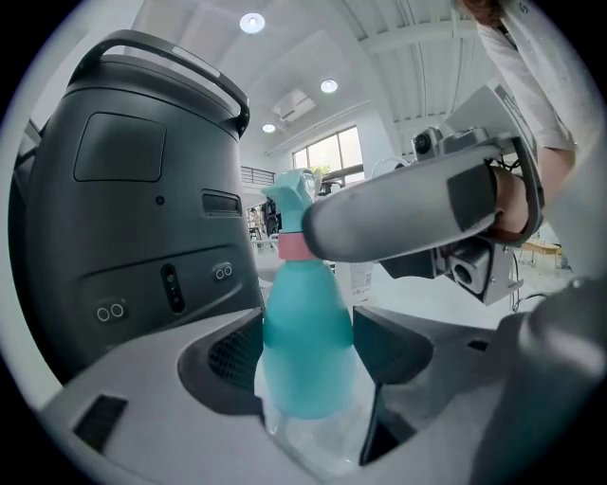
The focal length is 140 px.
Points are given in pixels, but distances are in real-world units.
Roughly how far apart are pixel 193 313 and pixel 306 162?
22.469 feet

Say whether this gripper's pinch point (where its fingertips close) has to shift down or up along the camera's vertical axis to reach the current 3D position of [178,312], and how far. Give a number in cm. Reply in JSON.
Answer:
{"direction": "down", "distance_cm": 7.7}

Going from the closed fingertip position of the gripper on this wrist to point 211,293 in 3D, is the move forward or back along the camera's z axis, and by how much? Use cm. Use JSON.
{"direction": "forward", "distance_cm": 15.4}

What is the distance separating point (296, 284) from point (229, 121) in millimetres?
485

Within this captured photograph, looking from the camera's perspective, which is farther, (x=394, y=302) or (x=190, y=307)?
(x=394, y=302)

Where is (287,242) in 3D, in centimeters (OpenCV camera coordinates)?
(-0.9, 0.1, 7.7)

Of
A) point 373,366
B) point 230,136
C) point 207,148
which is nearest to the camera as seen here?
point 373,366

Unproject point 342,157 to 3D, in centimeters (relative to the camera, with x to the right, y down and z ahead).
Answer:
(143.2, -316.7, 490.9)

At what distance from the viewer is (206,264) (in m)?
0.261

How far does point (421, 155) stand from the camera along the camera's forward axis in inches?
3.47

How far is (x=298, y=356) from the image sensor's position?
0.068m

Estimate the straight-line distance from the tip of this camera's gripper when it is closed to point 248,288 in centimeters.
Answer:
32.7

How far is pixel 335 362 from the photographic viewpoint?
0.071m

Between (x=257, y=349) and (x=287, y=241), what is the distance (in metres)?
0.069

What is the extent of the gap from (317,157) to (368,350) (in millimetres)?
6622

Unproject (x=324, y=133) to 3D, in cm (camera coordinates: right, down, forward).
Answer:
(76.1, -418.5, 475.8)

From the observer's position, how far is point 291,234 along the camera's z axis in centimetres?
7.6

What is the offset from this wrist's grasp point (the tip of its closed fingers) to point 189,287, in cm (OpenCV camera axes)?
(-22.8, 3.6, 11.1)

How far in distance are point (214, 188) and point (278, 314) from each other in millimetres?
327

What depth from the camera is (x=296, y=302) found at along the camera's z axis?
72 mm

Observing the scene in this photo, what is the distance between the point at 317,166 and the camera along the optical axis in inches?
222.74

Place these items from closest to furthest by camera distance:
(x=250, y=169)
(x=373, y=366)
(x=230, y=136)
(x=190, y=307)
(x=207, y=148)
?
1. (x=373, y=366)
2. (x=190, y=307)
3. (x=207, y=148)
4. (x=230, y=136)
5. (x=250, y=169)

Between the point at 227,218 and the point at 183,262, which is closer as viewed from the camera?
the point at 183,262

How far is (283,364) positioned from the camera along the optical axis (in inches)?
2.75

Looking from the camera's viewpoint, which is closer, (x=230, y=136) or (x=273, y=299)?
(x=273, y=299)

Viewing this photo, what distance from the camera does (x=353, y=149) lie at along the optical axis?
456.3cm

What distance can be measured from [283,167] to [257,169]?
1.281 metres
